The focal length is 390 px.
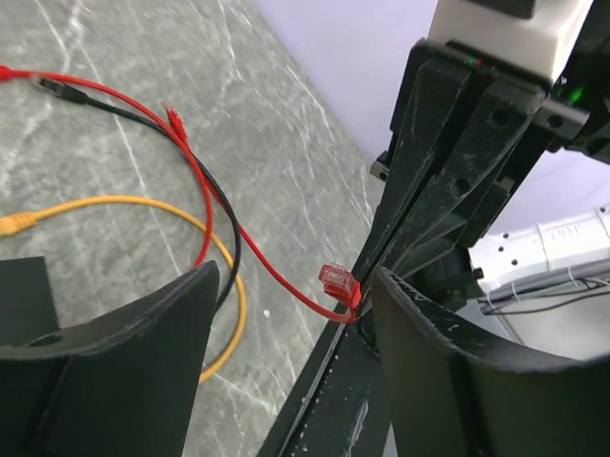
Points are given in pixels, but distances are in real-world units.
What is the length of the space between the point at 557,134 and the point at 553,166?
57.8 centimetres

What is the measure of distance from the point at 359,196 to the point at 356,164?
7.1 cm

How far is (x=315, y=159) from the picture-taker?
615 millimetres

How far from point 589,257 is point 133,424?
0.497 metres

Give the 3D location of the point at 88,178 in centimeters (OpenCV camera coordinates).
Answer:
(-19.3, -4.4, 34.4)

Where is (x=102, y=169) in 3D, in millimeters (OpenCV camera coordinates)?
(-187, -54, 357)

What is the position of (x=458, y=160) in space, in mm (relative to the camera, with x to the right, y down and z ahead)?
(68, -30, 172)

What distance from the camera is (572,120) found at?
0.157 metres

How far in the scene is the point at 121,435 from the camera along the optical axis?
0.076m

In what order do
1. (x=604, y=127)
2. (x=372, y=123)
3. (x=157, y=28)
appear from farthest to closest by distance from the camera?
(x=372, y=123)
(x=157, y=28)
(x=604, y=127)

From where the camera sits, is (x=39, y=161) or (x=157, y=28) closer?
(x=39, y=161)

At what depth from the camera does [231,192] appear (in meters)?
0.460

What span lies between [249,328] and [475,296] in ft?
0.932

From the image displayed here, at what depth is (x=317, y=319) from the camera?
474mm

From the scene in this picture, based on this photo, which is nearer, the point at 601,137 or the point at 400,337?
the point at 400,337

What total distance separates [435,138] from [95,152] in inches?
12.43

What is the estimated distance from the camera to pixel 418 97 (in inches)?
6.77

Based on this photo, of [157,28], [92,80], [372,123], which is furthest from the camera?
[372,123]

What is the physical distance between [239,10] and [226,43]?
0.106 meters

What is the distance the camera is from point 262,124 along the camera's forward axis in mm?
556

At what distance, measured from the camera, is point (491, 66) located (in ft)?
0.541

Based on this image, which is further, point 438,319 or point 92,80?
point 92,80

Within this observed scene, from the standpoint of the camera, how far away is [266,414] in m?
0.373
